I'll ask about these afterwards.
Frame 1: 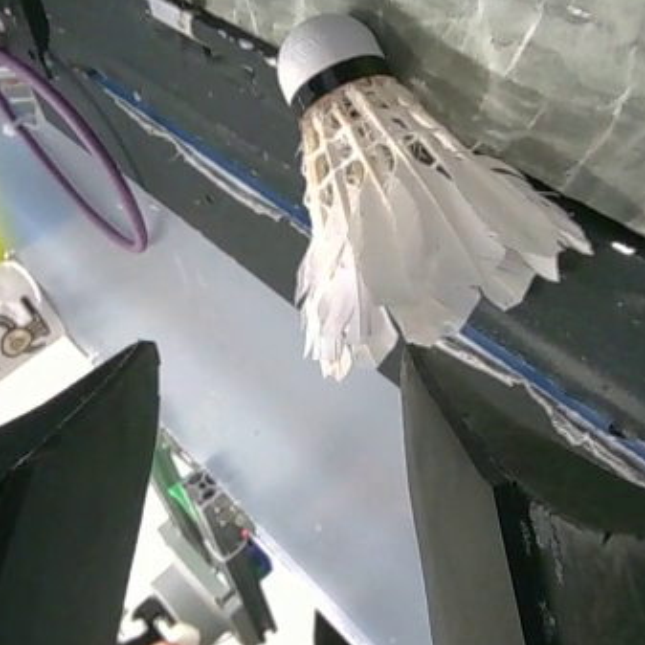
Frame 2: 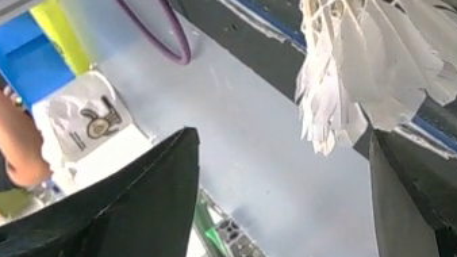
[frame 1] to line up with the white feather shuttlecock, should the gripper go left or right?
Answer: Right
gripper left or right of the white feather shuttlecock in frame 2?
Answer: Left
